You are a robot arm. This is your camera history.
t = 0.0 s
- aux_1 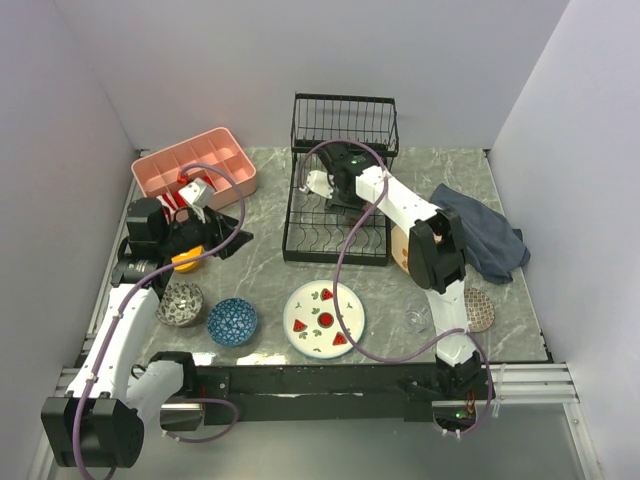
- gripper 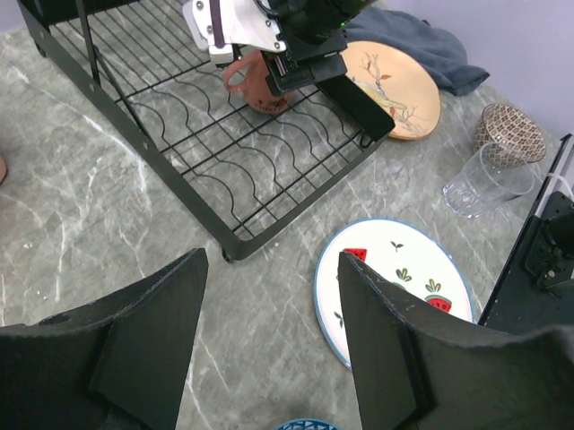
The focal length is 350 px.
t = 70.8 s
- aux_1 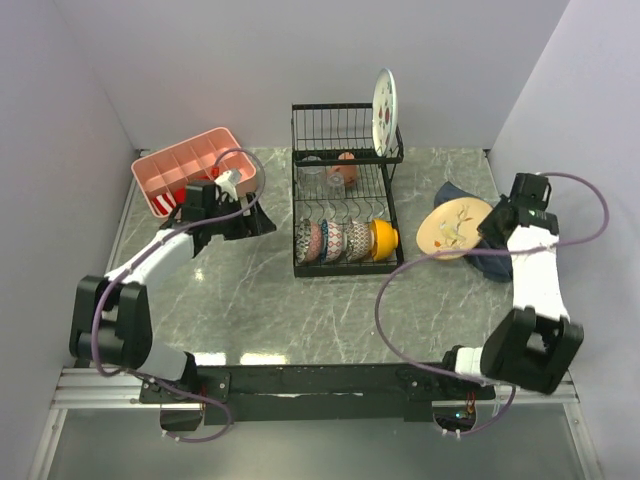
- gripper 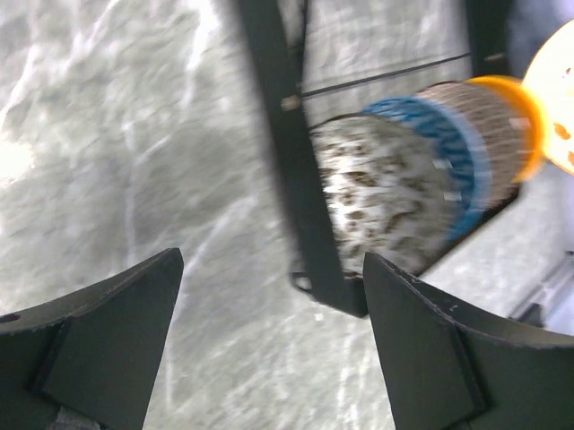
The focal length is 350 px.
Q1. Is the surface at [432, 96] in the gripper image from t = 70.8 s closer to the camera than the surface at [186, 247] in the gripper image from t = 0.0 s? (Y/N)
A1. Y.

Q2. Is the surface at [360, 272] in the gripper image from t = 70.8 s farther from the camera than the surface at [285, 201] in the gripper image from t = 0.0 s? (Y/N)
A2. N.

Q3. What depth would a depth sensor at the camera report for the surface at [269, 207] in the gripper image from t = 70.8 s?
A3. 28.4cm.

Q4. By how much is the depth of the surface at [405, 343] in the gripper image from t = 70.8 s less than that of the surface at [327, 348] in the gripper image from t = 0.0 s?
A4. 28.5cm.

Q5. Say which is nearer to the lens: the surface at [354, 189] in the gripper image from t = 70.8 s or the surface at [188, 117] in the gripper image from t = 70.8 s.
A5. The surface at [188, 117] in the gripper image from t = 70.8 s.

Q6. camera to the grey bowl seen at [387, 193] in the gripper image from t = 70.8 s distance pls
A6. 27.1cm.

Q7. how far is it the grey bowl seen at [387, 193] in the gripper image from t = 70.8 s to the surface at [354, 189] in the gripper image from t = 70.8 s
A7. 2.6cm.

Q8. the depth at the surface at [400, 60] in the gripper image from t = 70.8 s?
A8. 36.1cm.

